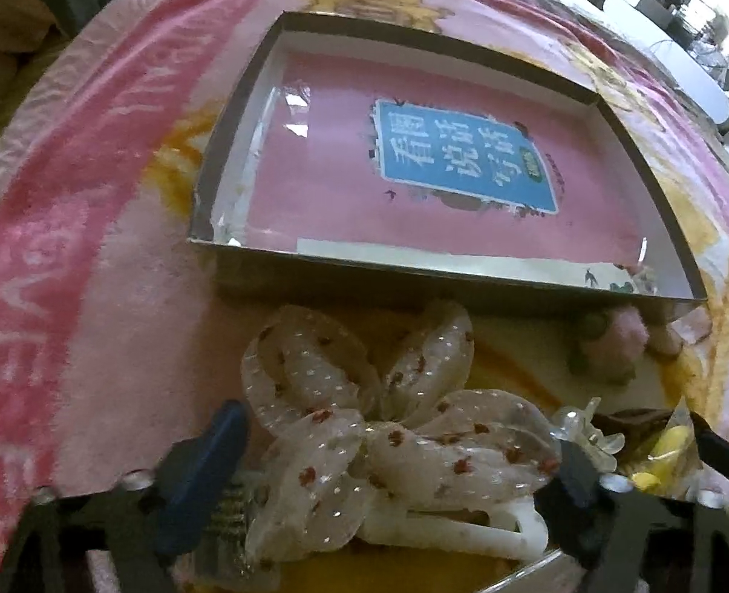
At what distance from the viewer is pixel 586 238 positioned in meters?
0.216

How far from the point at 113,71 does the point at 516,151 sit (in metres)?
0.329

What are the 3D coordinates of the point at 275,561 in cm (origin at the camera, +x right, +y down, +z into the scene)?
(-2.8, 8.2, 9.2)

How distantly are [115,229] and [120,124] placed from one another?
0.315 ft

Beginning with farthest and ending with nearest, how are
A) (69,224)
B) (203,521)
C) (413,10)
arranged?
(413,10) → (69,224) → (203,521)

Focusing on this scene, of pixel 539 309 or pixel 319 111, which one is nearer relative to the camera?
pixel 539 309

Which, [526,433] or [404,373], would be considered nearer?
[526,433]

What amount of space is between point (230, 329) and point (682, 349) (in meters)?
0.299

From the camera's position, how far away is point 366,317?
0.161 m

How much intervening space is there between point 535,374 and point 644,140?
0.406 metres

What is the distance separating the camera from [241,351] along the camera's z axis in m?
0.144

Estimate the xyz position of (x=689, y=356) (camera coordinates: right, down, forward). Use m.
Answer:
(0.247, 0.043, 0.200)

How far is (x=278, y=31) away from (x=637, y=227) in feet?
1.041

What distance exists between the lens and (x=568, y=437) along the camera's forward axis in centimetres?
12.3

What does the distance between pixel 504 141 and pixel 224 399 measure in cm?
24.0

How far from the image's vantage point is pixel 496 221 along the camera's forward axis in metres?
0.204

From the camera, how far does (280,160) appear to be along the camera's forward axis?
19.5cm

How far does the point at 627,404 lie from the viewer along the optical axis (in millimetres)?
167

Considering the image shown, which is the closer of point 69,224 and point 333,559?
point 333,559

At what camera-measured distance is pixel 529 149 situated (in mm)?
242

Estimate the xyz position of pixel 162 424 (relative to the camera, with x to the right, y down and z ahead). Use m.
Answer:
(-0.079, 0.049, 0.124)

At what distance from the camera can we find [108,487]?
4.19 inches

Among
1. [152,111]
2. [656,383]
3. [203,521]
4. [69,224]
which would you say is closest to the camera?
[203,521]
